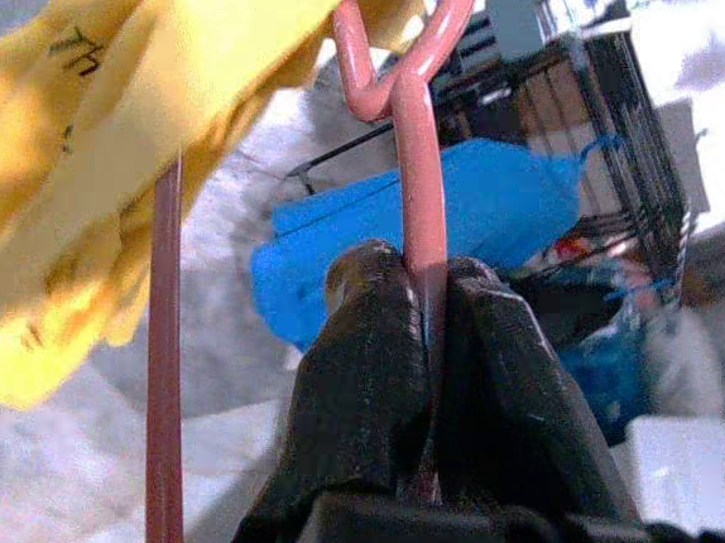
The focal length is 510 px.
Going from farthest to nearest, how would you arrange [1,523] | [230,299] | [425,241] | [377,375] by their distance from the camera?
1. [230,299]
2. [1,523]
3. [425,241]
4. [377,375]

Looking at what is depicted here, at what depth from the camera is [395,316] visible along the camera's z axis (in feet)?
0.227

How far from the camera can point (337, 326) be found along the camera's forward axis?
7.0cm

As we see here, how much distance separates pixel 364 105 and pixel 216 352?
1011mm

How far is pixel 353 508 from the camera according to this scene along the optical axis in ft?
0.193

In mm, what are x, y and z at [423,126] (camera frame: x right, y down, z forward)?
(10, -24, 86)

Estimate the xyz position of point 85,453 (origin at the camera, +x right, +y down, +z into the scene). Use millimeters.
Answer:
(-441, 290, 829)

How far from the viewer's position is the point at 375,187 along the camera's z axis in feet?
2.583

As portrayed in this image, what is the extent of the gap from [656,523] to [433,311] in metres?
0.040

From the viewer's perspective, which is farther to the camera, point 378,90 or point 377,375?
point 378,90

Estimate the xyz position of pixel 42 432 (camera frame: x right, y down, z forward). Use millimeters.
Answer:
(-485, 244, 792)

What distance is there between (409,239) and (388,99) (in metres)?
0.027

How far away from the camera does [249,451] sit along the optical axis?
105.0 cm

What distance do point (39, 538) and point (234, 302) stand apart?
516mm

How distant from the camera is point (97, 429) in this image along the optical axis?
2.791 feet

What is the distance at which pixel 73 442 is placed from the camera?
0.820 m

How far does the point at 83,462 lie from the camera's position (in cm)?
82.5

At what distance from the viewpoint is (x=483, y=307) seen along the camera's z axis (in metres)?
0.074

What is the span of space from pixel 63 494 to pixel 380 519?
0.922 m

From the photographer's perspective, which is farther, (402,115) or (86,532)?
(86,532)

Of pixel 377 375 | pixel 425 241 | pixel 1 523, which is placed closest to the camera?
pixel 377 375

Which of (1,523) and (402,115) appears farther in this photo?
(1,523)

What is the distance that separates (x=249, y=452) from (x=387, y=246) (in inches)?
41.55
